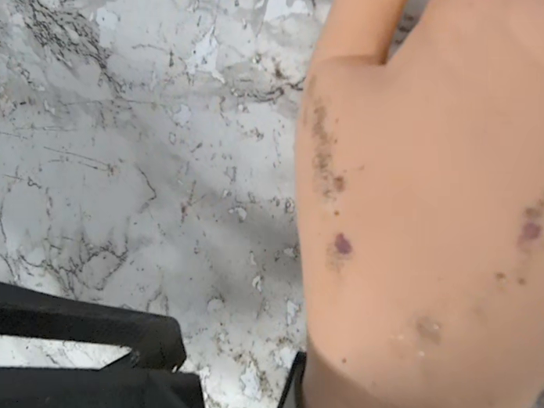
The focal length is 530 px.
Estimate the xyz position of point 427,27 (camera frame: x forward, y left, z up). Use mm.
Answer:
(108, -31, 33)

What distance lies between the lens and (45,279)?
24.8 centimetres

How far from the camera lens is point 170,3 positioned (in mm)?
211

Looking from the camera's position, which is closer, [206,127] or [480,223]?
[480,223]

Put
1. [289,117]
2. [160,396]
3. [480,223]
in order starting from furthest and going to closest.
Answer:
[289,117] → [160,396] → [480,223]

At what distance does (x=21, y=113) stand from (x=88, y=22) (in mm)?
60

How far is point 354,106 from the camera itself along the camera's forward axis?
0.357ft

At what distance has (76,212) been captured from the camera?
23.7cm

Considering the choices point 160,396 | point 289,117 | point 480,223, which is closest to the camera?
point 480,223

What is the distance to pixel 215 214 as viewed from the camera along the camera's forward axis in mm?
194

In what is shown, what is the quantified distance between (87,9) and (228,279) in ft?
0.443

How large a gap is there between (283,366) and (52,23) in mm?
187

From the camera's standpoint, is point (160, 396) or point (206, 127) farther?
point (206, 127)

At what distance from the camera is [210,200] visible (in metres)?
0.195

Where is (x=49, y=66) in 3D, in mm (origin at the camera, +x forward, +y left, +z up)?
(252, 106, 60)

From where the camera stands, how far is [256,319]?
0.594 ft

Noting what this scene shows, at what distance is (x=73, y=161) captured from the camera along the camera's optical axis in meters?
0.240

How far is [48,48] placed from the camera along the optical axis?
0.833ft

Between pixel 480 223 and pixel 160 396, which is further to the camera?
pixel 160 396

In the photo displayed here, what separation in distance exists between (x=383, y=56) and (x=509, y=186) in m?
0.040

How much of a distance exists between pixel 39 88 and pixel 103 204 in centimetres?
7.1

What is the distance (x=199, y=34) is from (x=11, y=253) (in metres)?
0.148

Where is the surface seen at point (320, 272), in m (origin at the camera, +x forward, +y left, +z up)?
(0.108, -0.010, -0.014)
